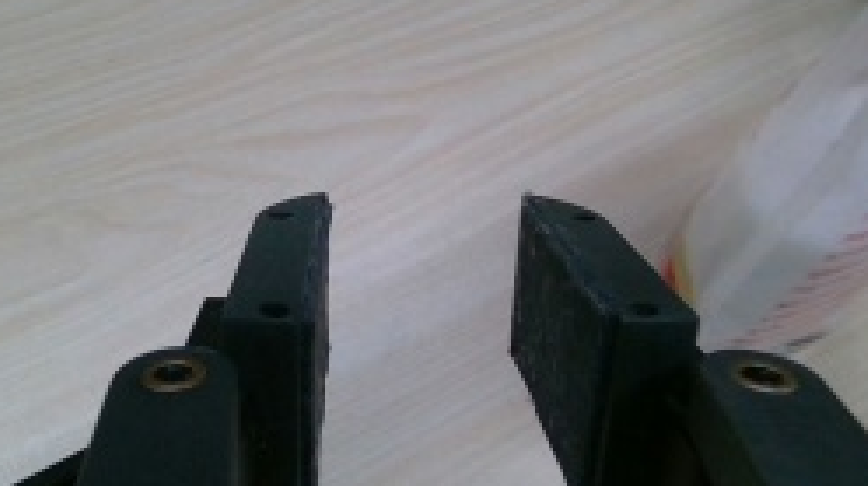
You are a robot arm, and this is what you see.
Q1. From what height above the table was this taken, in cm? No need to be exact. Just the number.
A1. 19

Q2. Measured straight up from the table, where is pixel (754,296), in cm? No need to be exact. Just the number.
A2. 6

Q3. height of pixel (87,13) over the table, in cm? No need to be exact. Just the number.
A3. 0

